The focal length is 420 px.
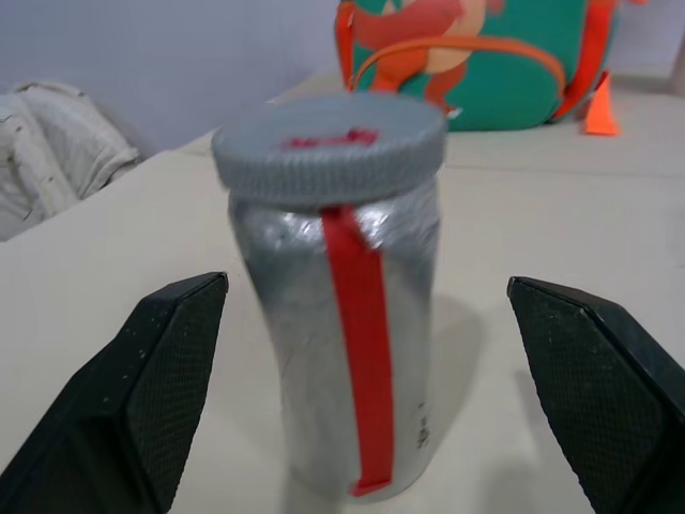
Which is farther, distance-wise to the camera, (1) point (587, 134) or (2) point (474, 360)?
(1) point (587, 134)

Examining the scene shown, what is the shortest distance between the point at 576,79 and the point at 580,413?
0.412 metres

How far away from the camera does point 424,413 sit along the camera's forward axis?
0.131 metres

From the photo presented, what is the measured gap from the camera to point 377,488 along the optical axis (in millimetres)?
126

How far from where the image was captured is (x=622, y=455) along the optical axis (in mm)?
64

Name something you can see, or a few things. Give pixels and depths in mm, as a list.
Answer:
- jar (343, 353): 98 mm
- lid (325, 150): 80 mm

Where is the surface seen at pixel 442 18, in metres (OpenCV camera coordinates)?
(0.096, -0.229, 0.402)

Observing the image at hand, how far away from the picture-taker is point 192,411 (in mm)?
78

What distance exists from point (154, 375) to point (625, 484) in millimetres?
74

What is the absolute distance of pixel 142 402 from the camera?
61mm

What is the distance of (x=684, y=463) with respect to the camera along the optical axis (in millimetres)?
56

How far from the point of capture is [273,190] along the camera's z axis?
83mm

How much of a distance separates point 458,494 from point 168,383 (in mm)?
99

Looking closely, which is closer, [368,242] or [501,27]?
[368,242]

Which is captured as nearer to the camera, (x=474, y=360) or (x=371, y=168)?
(x=371, y=168)

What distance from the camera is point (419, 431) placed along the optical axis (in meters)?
0.129

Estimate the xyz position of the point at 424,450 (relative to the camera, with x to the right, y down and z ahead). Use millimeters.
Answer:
(26, 62, 134)
